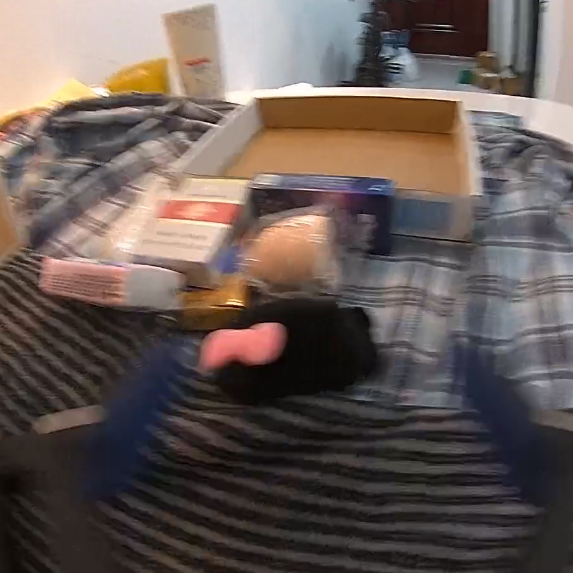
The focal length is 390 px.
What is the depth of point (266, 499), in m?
0.123
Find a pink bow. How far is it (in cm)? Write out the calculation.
Pixel: (259, 344)
Opposite edges: (200, 351), (286, 341)
Size in pixels = √((286 − 200)² + (351 − 341)²) = 87 px
Real size ≈ 3.5 cm
Distance = focal length × real size ÷ size in pixels = 390 × 3.5 ÷ 87 = 15.7 cm
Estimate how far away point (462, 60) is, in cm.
356.5
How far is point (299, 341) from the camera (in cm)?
15.6
